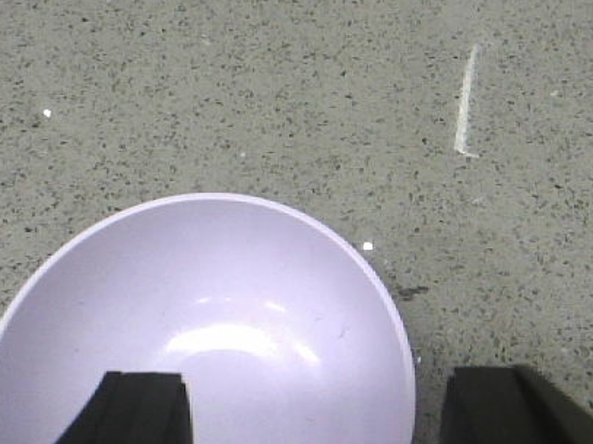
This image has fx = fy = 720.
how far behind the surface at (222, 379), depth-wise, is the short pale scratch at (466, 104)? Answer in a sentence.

In this image, the short pale scratch at (466, 104) is behind the surface at (222, 379) by roughly 67 mm.

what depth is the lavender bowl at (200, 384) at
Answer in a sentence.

In this image, the depth of the lavender bowl at (200, 384) is roughly 271 mm.

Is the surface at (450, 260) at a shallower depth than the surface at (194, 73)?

yes

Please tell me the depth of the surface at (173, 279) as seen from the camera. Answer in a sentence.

The distance between the lens and the surface at (173, 279) is 269 mm.

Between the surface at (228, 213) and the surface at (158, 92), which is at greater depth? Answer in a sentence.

Of the surface at (228, 213) and the surface at (158, 92), the one sitting further away is the surface at (158, 92).

